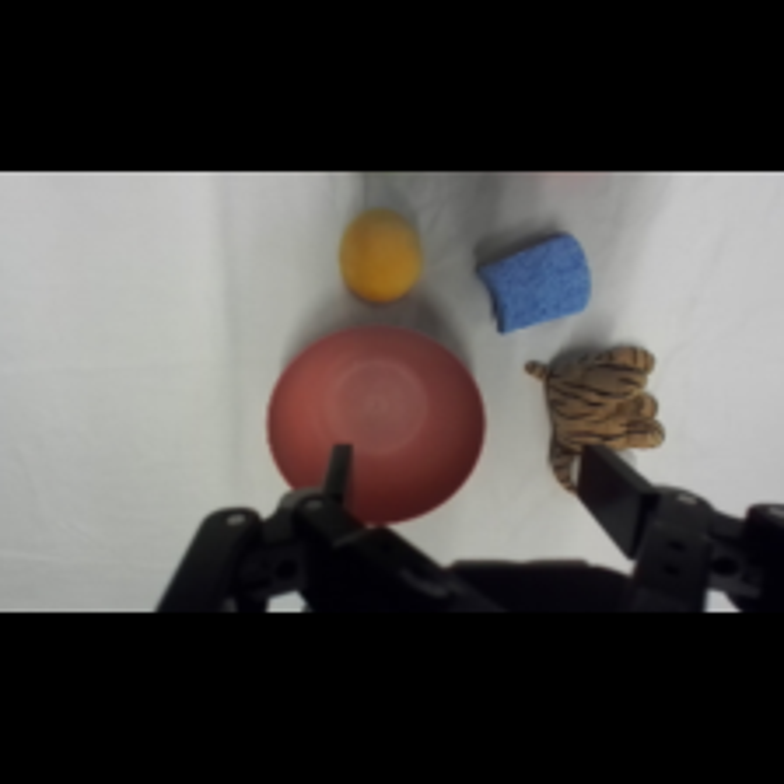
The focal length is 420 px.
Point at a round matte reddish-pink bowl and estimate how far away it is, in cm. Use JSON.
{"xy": [411, 414], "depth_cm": 39.7}
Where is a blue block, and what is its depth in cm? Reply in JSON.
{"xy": [547, 281], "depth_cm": 32.5}
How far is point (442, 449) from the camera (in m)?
0.39
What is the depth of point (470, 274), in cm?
36.3
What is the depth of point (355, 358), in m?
0.38
